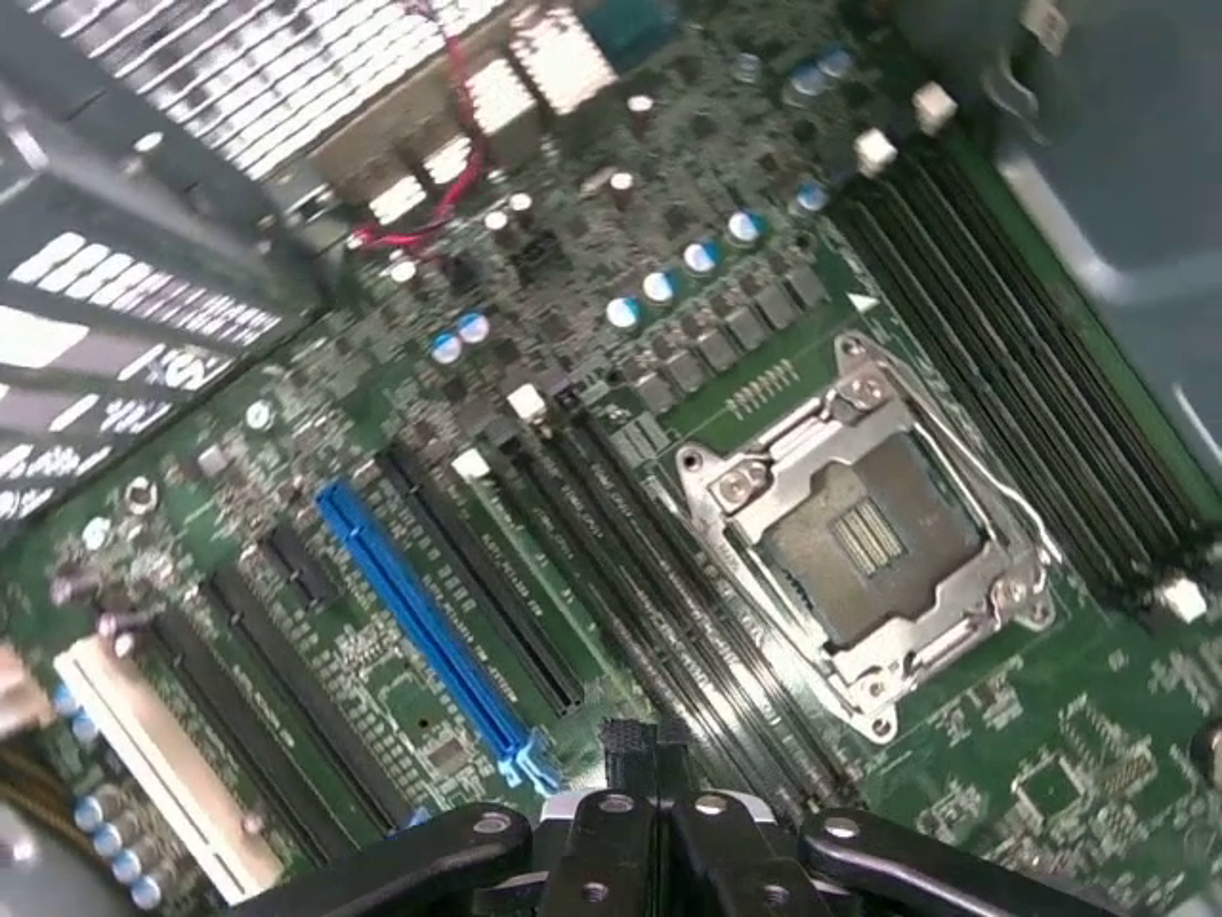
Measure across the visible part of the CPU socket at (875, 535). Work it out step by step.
Physical size ≈ 8.3 cm
Opposite edges: (789, 417), (961, 653)
Apparent size = √((961 - 789)² + (653 - 417)²) = 292 px
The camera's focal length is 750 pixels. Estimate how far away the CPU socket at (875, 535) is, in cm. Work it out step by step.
Depth = focal length · physical size / apparent size = 750 · 8.3 / 292 = 21.3 cm
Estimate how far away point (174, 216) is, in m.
0.15
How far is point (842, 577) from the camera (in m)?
0.21
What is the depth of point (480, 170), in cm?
20.8
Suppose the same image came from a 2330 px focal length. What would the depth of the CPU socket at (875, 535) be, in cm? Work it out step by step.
Depth = focal length · physical size / apparent size = 2330 · 8.3 / 292 = 66.2 cm
